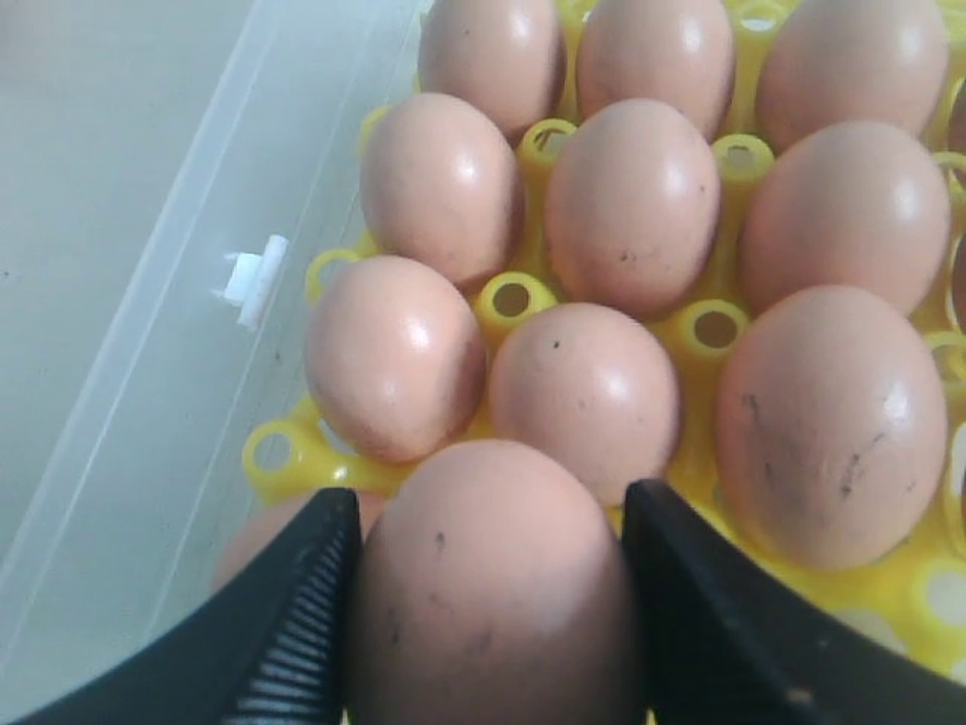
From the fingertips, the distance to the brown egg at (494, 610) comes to 30 mm.
